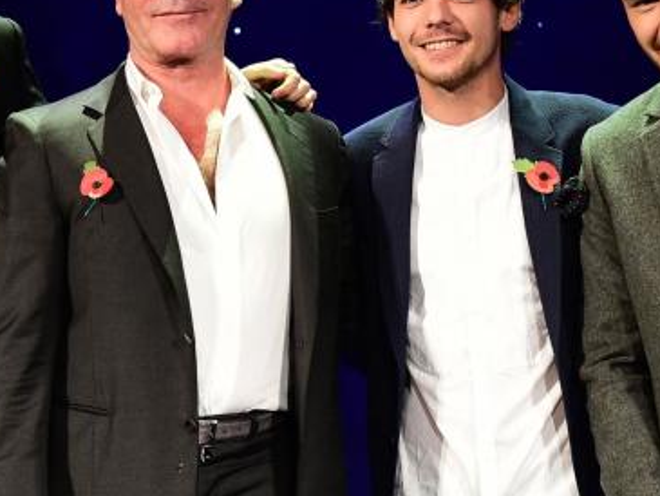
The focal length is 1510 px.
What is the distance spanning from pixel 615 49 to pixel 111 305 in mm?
1930

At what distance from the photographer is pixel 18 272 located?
266 cm

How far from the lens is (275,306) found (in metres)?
2.77

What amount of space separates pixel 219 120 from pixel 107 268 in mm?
395

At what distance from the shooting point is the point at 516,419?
288cm

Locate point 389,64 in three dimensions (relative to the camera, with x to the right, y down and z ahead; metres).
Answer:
(0.16, -0.49, 4.10)

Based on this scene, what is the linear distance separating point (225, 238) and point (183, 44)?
371mm

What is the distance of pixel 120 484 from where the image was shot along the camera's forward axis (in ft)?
8.69

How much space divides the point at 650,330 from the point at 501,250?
304mm

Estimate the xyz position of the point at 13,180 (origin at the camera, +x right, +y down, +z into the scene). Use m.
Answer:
(-0.58, -0.12, 2.73)

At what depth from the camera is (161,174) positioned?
2.76 meters

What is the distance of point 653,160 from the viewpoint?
282 cm

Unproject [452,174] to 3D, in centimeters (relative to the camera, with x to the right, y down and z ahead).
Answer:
(23, -14, 297)

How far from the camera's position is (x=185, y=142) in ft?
9.35

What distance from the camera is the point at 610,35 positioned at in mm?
4104

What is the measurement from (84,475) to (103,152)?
0.58 m

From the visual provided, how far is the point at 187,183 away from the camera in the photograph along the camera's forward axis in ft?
9.14

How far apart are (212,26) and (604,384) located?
38.2 inches
